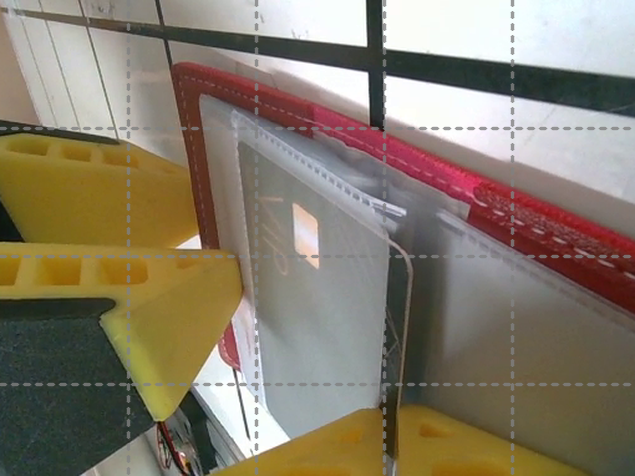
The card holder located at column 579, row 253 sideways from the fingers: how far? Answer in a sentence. The arm's lateral step to align the jaws with the card holder located at column 579, row 253 is 2.2 cm to the right.
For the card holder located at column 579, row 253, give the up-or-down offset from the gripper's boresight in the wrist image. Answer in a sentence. From the hand camera's perspective, the card holder located at column 579, row 253 is offset from the gripper centerline by 4.6 cm up.
